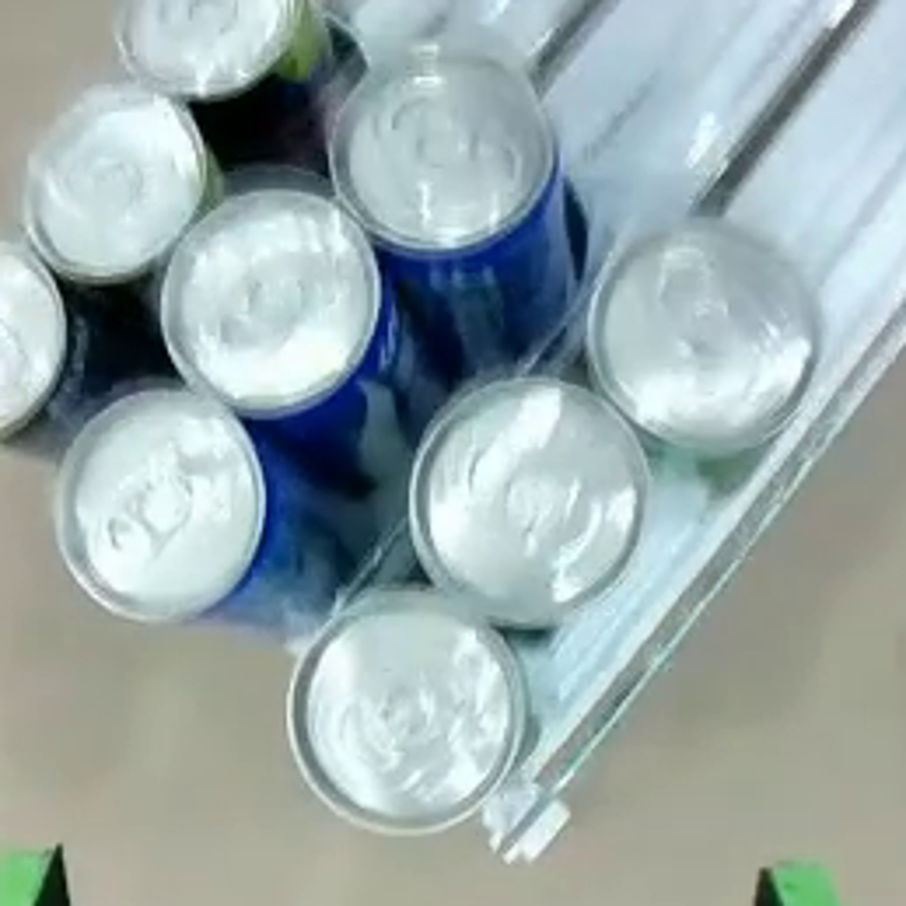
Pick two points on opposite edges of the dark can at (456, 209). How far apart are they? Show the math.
Real size ≈ 4.7 cm
Edge pixels: (381, 255), (555, 151)
Size in pixels = sqrt((555 - 381)^2 + (255 - 151)^2) = 203 px
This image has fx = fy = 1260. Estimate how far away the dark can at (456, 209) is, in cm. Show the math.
Depth = focal length * real size / size in pixels = 1260 * 4.7 / 203 = 29.2 cm
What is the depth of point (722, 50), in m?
0.404
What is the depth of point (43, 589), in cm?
44.4
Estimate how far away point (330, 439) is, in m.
0.310
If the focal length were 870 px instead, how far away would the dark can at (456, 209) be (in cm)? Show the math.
Depth = focal length * real size / size in pixels = 870 * 4.7 / 203 = 20.1 cm
